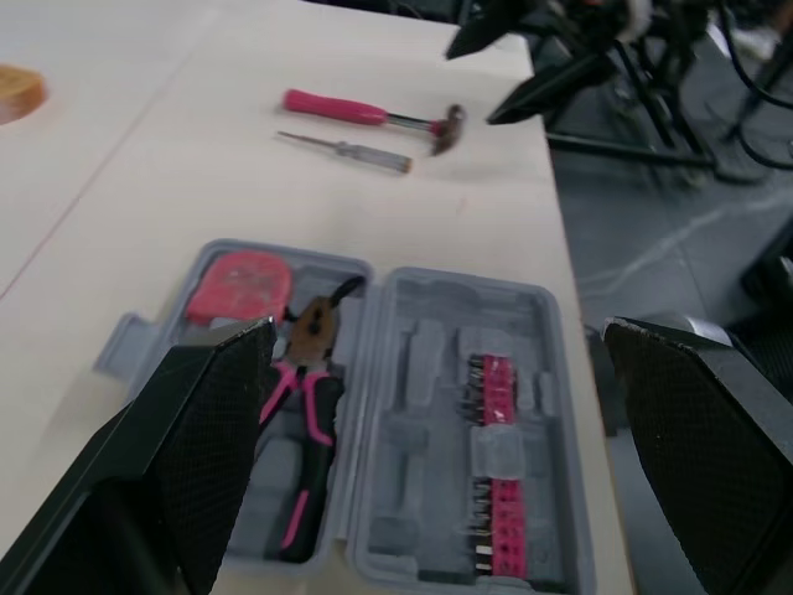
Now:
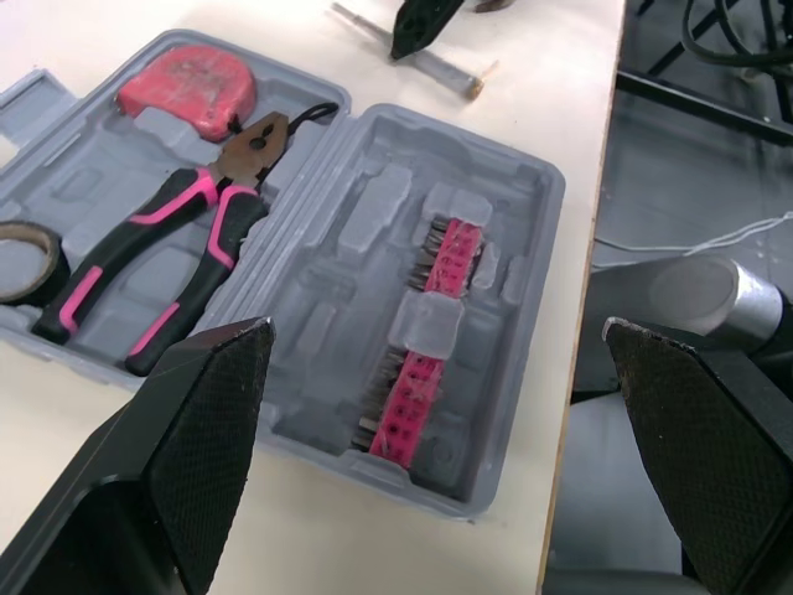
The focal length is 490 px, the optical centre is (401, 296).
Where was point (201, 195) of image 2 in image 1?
[287, 387]
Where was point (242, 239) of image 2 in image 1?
[334, 419]
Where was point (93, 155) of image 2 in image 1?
hidden
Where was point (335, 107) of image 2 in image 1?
[361, 278]
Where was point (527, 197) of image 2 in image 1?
[529, 316]
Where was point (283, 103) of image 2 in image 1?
[319, 284]
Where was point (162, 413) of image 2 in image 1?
on the gripper
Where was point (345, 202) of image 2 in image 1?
[399, 362]
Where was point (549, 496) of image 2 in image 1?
[628, 567]
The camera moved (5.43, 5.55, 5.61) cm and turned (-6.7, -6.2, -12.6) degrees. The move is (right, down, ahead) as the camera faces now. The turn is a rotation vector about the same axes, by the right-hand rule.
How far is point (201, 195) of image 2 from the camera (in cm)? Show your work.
In image 1: (287, 387)
Lens distortion: small
Without the rotation = (287, 387) rotated by (6.7, 6.2, 12.6) degrees = (332, 308)
Shift in x = 332 - 201 = 131 px
Pixels from centre = 332 - 401 = -69 px
Depth = (focal length * move right - pixels from centre * move ahead) / shift = (490 * 5.43 - (-69) * 5.61) / 131 = (2660.7 - (-387.09)) / 131 = 3047.79 / 131 = 23.3 cm
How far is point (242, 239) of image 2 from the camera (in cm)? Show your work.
In image 1: (334, 419)
Lens distortion: small
Without the rotation = (334, 419) rotated by (6.7, 6.2, 12.6) degrees = (370, 348)
Shift in x = 370 - 242 = 128 px
Pixels from centre = 370 - 401 = -31 px
Depth = (focal length * move right - pixels from centre * move ahead) / shift = (490 * 5.43 - (-31) * 5.61) / 128 = (2660.7 - (-173.91)) / 128 = 2834.61 / 128 = 22.1 cm
